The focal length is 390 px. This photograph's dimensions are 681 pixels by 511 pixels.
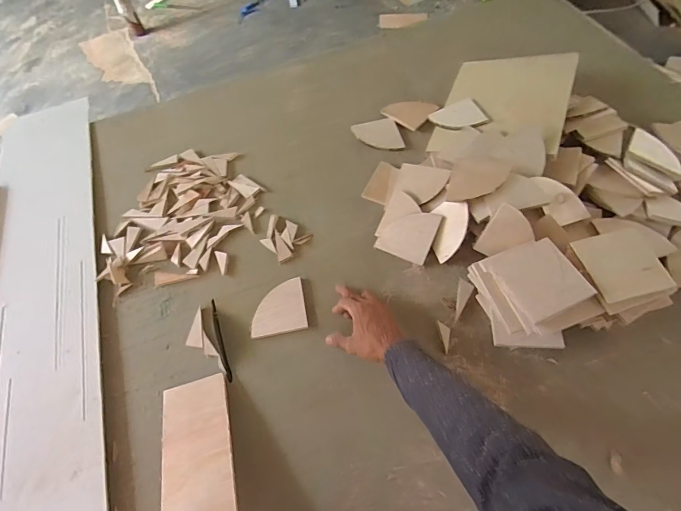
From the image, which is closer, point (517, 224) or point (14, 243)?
point (517, 224)

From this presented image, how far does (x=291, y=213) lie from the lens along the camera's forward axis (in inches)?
30.91

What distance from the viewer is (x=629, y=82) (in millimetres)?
872

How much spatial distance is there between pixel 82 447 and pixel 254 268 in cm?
38.1

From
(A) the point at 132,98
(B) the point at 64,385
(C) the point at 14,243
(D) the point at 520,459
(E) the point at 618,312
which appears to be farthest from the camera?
(A) the point at 132,98

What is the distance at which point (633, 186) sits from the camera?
70.3 cm

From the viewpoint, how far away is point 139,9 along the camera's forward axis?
7.554 ft

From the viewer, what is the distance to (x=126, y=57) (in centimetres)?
223.1

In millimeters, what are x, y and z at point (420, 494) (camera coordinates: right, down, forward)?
(111, 333, 537)

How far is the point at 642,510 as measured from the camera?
1.658 feet

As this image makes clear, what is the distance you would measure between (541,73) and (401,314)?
615 millimetres

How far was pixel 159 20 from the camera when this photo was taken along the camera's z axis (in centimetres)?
233.4

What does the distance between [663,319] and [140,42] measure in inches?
107.16

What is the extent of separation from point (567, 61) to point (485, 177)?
0.391 meters

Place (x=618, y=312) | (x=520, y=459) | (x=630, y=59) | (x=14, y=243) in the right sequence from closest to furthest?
(x=520, y=459), (x=618, y=312), (x=14, y=243), (x=630, y=59)

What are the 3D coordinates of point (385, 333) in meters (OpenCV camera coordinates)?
(0.067, 0.117, 0.578)

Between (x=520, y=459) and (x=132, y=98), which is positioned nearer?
(x=520, y=459)

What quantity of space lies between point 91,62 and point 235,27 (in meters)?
0.856

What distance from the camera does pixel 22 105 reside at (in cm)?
206.4

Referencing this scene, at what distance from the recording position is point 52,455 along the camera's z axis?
0.583 metres

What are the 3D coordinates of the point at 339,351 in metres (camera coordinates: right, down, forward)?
(-0.002, 0.159, 0.641)

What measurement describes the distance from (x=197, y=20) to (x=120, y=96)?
713mm

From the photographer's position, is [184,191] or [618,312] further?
[184,191]
